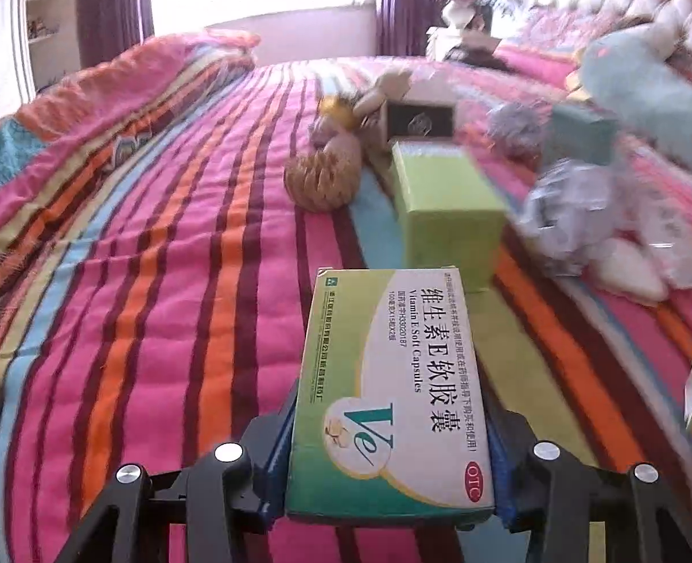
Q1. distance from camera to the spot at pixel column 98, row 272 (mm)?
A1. The spot at pixel column 98, row 272 appears at a camera distance of 231 mm.

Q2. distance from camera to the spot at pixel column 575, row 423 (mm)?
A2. The spot at pixel column 575, row 423 appears at a camera distance of 122 mm.

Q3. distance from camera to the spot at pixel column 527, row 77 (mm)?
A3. The spot at pixel column 527, row 77 appears at a camera distance of 968 mm.

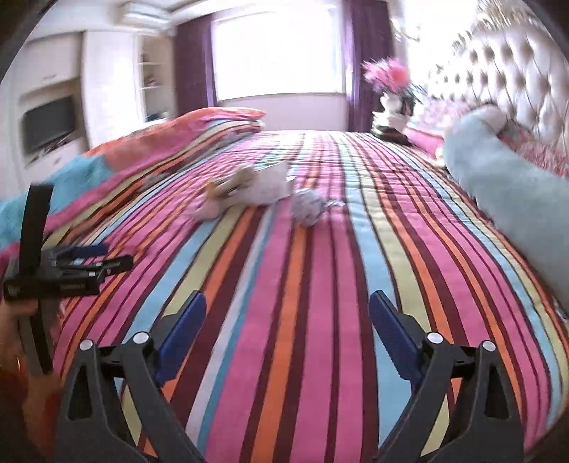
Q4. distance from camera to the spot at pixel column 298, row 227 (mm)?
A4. The spot at pixel column 298, row 227 appears at a camera distance of 356 mm.

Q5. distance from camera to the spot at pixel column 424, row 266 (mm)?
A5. The spot at pixel column 424, row 266 appears at a camera distance of 258 mm.

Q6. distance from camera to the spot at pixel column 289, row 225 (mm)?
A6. The spot at pixel column 289, row 225 appears at a camera distance of 359 mm.

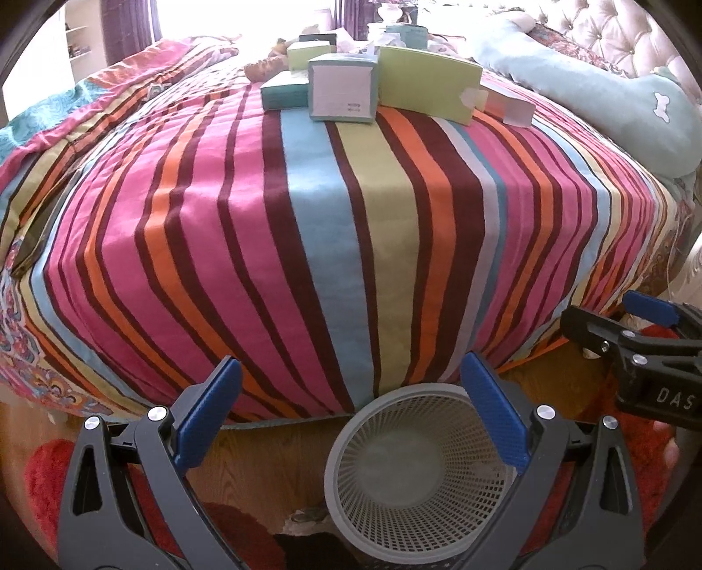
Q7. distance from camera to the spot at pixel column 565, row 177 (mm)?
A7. The spot at pixel column 565, row 177 appears at a camera distance of 163 mm.

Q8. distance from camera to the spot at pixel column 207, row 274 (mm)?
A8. The spot at pixel column 207, row 274 appears at a camera distance of 143 mm.

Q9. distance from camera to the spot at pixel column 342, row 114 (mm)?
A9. The spot at pixel column 342, row 114 appears at a camera distance of 159 mm.

